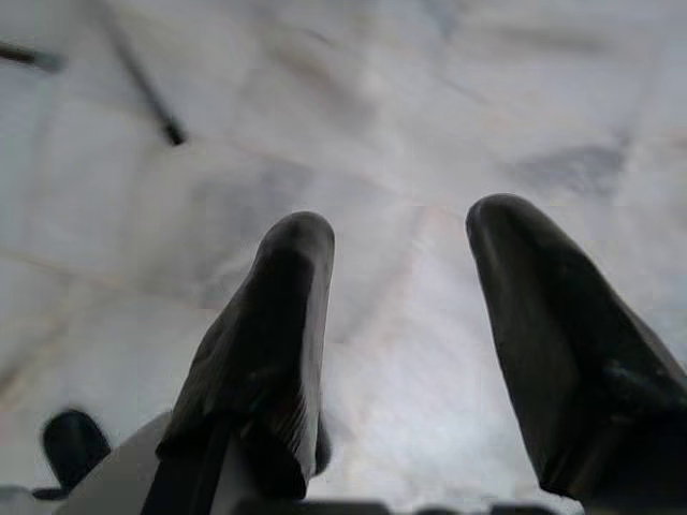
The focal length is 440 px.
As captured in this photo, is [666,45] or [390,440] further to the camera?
[666,45]

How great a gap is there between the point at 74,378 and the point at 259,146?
422 mm

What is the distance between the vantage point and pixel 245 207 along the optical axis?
0.625 m

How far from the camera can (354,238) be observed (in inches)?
24.61

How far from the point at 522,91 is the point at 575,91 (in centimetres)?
11.0

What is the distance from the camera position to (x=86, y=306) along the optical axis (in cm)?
61.4

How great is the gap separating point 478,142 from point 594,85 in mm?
293

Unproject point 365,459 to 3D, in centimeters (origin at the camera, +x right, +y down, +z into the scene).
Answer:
(3.2, 28.9, 58.7)

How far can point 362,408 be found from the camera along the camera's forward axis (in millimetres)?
593

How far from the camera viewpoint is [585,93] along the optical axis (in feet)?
2.488

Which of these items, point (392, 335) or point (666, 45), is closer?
point (392, 335)

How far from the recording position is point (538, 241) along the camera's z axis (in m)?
0.077

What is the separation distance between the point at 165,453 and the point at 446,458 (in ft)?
1.965

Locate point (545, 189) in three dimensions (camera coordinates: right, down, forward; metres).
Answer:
(0.311, -0.092, 0.656)

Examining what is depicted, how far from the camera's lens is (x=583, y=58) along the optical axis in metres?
0.783

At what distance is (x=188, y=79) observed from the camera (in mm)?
708

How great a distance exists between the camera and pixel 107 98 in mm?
729

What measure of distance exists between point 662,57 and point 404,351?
0.738 m

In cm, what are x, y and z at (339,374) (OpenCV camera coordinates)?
(-0.4, 17.5, 59.9)

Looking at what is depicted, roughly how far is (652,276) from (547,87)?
14.10 inches

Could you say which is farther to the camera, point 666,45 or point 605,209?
point 666,45
